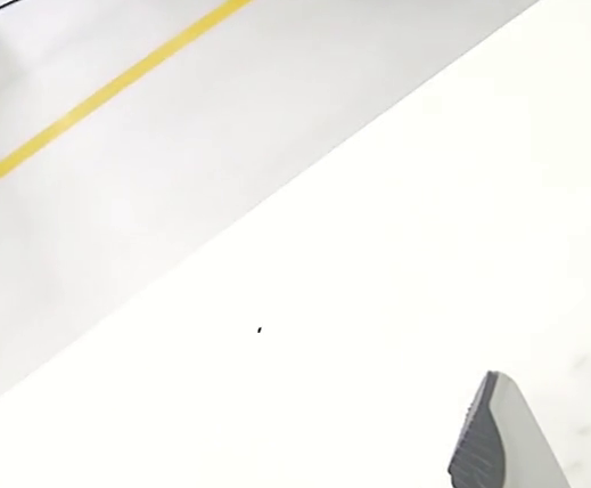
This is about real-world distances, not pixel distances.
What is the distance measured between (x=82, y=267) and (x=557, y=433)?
1.39 m

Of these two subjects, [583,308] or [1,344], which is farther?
[1,344]

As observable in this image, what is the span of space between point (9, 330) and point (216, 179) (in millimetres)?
711

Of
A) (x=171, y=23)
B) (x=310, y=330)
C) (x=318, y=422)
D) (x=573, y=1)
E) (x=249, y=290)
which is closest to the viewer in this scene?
(x=318, y=422)

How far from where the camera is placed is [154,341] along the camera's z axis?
0.39 metres

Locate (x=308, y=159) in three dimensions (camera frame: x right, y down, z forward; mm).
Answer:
(29, -215, 1497)

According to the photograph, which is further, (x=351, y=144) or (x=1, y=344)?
(x=1, y=344)

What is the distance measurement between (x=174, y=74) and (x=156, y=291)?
5.331 ft

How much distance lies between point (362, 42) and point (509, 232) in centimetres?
146.1

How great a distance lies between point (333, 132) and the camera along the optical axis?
1.53 m

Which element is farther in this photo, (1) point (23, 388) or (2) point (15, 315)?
(2) point (15, 315)

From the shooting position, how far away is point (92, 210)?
5.277 ft

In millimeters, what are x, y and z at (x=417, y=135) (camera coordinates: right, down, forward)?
(92, -81, 458)

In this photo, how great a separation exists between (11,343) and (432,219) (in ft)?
4.35

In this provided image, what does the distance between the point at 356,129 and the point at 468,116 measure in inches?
42.39

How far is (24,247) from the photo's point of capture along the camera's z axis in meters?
1.58

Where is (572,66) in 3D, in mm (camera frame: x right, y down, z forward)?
(206, -130, 462)

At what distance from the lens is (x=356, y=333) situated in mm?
359

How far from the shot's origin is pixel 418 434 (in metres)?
0.31

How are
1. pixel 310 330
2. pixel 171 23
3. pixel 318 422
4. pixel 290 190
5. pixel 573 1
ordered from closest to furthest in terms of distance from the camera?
pixel 318 422 → pixel 310 330 → pixel 290 190 → pixel 573 1 → pixel 171 23

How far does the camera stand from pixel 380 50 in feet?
5.52

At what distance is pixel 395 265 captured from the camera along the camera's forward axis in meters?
0.39

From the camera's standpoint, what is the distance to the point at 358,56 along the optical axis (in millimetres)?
1695
